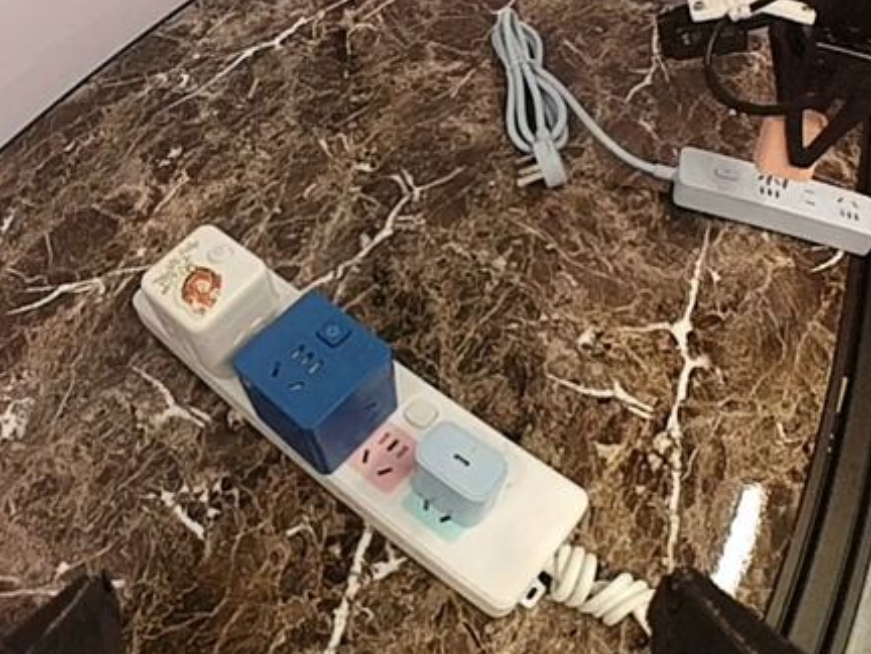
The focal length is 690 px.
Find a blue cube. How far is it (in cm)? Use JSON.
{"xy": [317, 372], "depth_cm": 32.5}
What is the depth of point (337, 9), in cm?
70.0
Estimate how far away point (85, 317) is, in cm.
46.3
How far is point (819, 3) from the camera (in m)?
0.316
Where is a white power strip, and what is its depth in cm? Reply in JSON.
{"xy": [714, 184], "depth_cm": 47.2}
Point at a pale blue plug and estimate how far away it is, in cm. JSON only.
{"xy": [460, 477], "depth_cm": 30.3}
